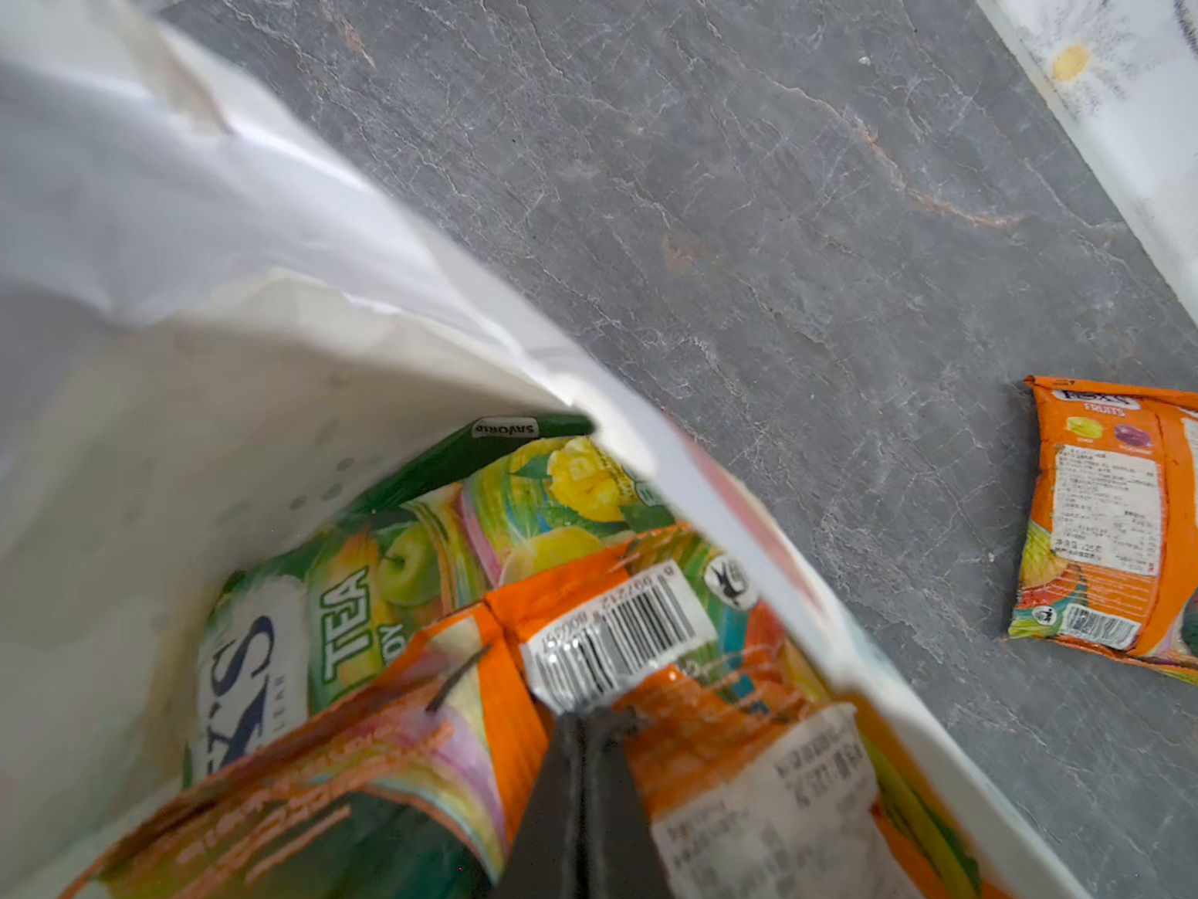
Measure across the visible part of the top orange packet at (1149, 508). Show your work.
True size ~ 14.5 cm
Edges: (1138, 664), (1158, 389)
Size in the image = sqrt((1158 - 1138)**2 + (664 - 389)**2) = 276 px
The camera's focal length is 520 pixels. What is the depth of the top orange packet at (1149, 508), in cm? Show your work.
Depth = focal length * true size / size in the image = 520 * 14.5 / 276 = 27.3 cm
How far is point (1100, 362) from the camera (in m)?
0.322
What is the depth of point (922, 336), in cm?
31.8
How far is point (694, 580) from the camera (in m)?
0.102
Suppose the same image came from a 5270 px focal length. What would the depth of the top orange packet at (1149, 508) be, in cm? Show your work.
Depth = focal length * true size / size in the image = 5270 * 14.5 / 276 = 276.9 cm
